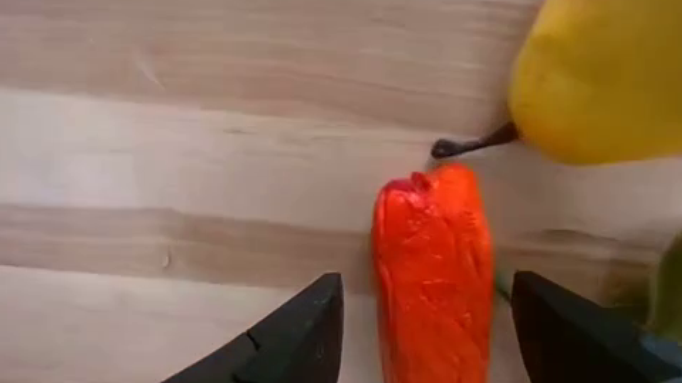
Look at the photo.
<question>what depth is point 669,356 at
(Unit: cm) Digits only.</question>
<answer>5.9</answer>
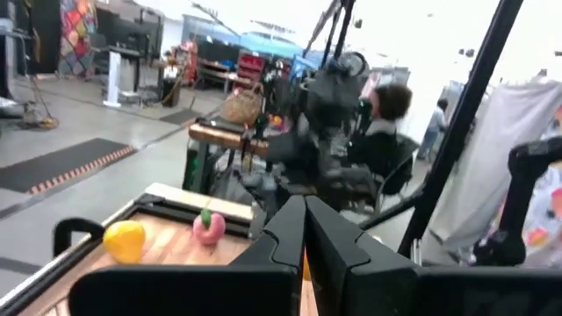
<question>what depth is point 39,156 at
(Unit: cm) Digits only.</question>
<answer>270.4</answer>
